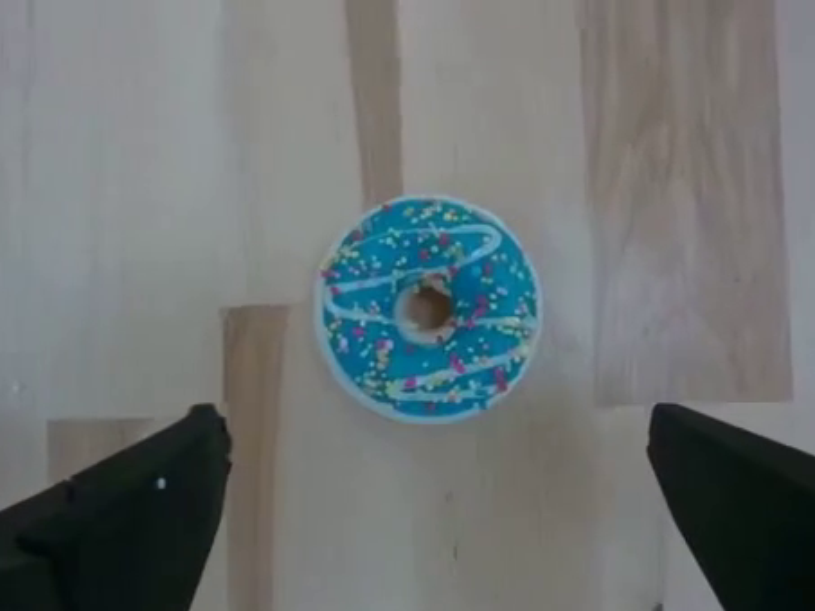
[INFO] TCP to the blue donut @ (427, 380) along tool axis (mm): 13
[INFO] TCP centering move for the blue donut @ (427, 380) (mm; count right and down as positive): (-2, -3)
